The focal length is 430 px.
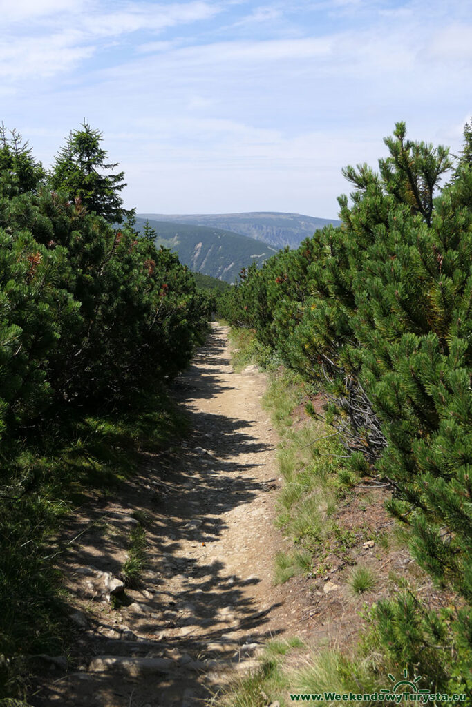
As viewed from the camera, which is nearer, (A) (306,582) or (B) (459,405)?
(B) (459,405)

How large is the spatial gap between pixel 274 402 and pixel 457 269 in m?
9.28

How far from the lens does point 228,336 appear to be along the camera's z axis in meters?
34.4

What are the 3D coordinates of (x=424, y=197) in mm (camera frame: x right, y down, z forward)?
(2260, -1867, 5098)

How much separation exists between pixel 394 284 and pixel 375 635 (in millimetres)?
2766

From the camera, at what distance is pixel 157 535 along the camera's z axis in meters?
6.42

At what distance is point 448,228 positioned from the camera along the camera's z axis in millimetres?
3654

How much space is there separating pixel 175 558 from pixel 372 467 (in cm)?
303

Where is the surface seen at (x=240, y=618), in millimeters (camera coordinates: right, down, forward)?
(46, 2966, 4750)

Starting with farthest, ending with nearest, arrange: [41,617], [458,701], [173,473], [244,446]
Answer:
[244,446]
[173,473]
[41,617]
[458,701]

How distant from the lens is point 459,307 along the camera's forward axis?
11.1 ft

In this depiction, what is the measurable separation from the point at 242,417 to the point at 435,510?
10.0m

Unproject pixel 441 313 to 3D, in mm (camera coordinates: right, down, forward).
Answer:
(1697, -327, 3506)

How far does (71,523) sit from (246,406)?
27.9ft

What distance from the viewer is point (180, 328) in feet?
33.9

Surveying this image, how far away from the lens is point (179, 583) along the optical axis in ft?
18.0

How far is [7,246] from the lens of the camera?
5449 mm

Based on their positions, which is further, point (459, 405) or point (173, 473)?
point (173, 473)

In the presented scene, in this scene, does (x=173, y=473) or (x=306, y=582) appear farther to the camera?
(x=173, y=473)

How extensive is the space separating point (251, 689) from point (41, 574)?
2321 millimetres

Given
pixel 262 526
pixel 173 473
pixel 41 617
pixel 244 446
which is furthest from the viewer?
pixel 244 446

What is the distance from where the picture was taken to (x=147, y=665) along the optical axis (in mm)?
3672

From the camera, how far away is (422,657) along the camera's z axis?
2725mm
